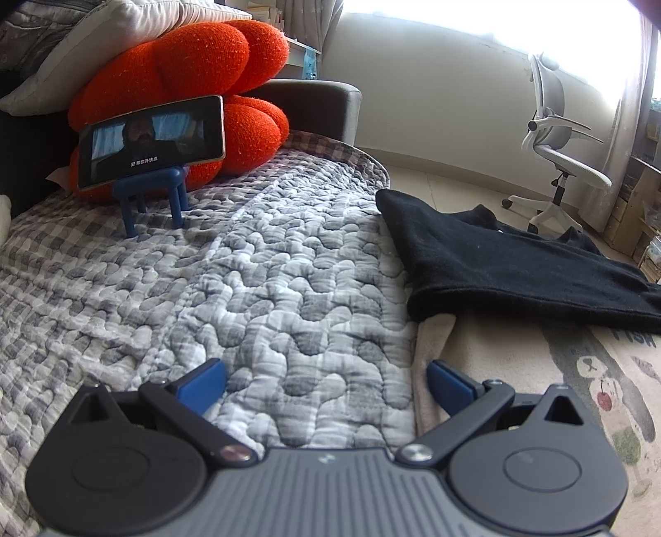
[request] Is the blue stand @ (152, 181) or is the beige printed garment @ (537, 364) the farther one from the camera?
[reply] blue stand
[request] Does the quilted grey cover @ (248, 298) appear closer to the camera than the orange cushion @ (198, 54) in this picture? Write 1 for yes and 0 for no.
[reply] 1
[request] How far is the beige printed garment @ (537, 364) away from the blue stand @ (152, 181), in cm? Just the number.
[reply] 33.2
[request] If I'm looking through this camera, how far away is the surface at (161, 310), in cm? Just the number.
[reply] 18.5
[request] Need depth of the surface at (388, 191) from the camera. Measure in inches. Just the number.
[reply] 10.2
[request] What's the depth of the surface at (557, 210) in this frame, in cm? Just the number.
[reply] 133.7
